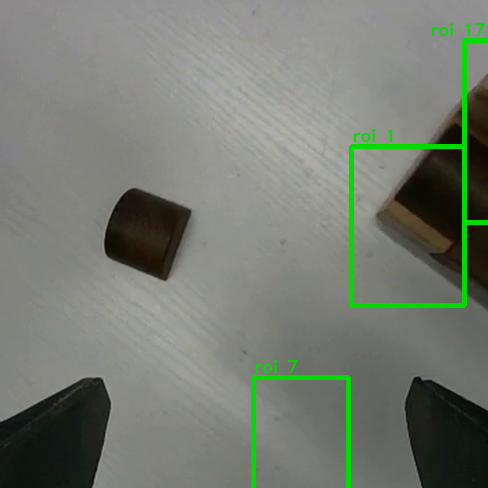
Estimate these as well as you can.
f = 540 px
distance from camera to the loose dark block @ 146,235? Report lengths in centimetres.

about 23.5 cm

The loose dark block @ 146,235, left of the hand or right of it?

left

